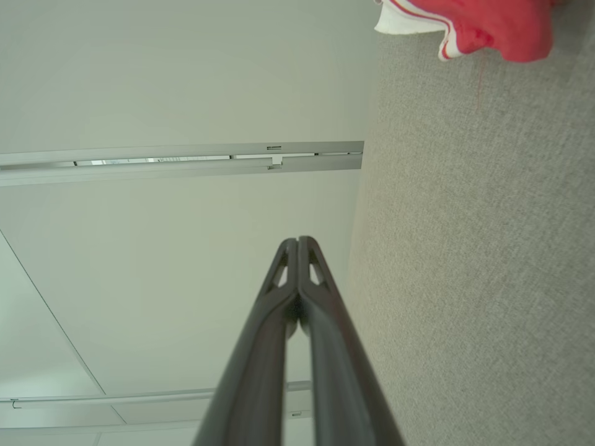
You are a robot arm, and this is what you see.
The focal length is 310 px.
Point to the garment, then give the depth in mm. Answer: (x=474, y=24), 140 millimeters
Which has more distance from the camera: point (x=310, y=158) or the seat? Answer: no seat in this image
